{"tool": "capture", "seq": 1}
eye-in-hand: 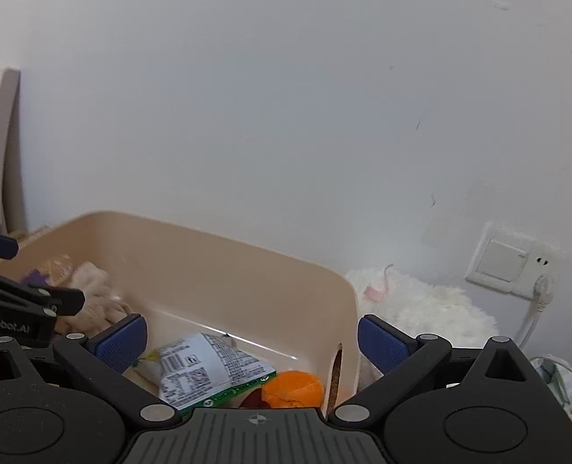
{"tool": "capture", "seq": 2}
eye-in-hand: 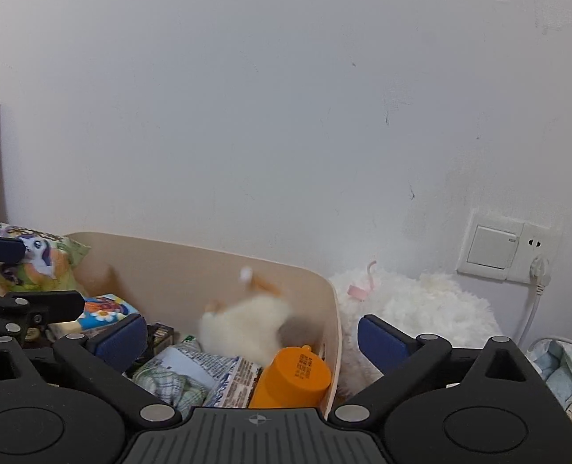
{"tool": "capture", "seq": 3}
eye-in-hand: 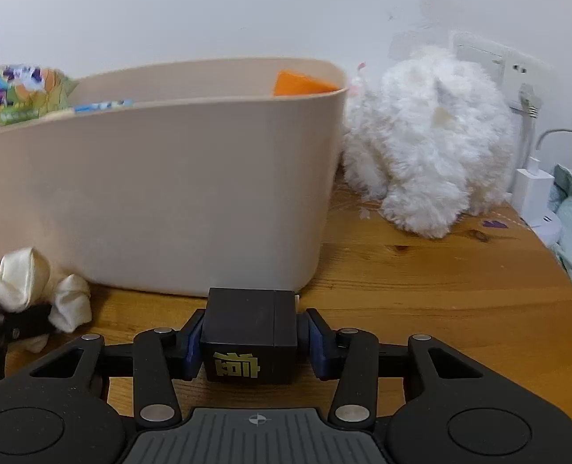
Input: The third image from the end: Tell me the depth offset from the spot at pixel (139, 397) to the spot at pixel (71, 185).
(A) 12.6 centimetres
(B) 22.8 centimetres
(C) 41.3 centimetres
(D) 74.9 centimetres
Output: C
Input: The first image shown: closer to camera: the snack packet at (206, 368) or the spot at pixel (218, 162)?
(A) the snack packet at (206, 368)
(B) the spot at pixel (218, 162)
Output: A
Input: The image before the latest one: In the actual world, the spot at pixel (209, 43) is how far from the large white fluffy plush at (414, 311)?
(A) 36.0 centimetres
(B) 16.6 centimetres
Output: A
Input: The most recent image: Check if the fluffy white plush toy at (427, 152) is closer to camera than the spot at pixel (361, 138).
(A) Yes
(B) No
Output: A
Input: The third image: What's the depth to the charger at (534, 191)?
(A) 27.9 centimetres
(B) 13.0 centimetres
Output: A
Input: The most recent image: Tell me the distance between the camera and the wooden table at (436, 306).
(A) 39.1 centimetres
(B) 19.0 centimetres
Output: B
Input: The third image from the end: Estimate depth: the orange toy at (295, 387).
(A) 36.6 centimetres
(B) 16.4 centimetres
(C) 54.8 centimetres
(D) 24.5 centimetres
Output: D
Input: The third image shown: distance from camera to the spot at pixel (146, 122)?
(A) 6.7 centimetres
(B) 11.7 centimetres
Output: B
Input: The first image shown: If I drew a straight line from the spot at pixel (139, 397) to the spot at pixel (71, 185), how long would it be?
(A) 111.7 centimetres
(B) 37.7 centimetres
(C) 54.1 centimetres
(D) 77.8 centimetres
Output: C
